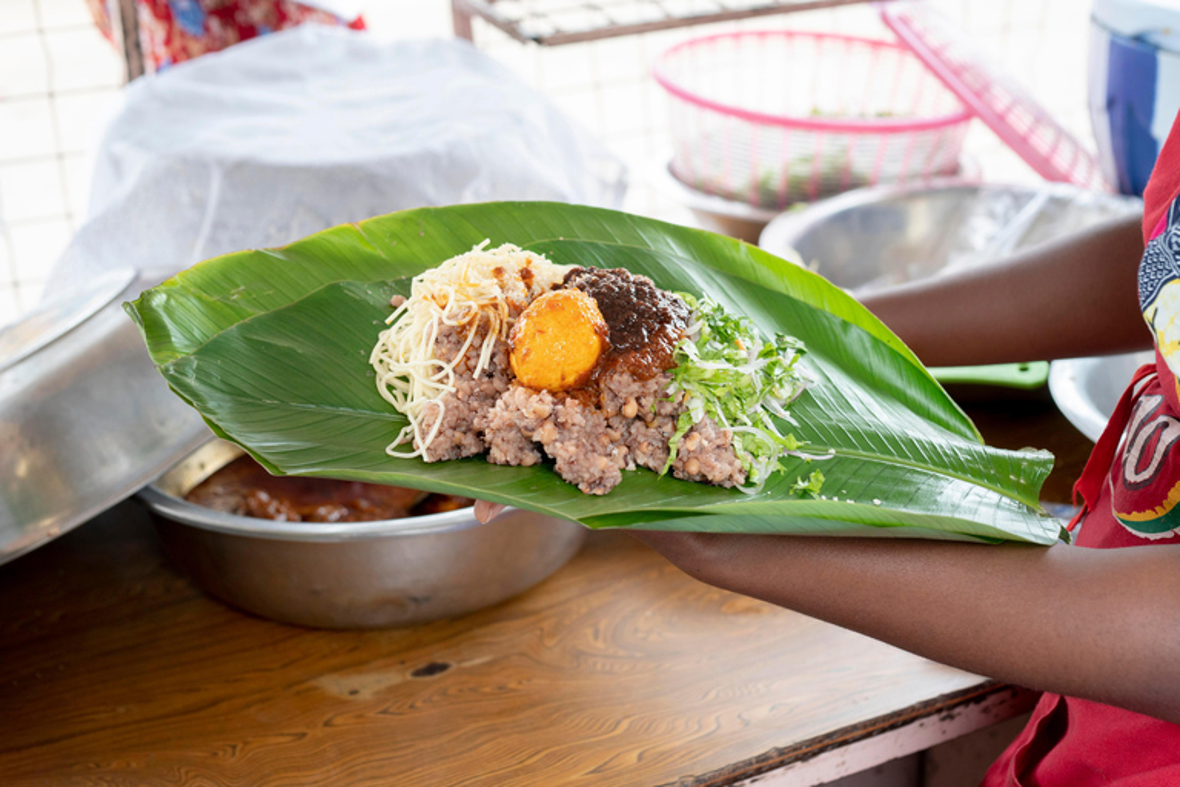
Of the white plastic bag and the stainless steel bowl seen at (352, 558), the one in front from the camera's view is the stainless steel bowl.
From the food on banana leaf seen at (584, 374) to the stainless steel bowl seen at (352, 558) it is 7.9 in.
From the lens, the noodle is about 28.0 in away.
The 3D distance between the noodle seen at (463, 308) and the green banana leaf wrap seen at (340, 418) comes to 3.6 in.
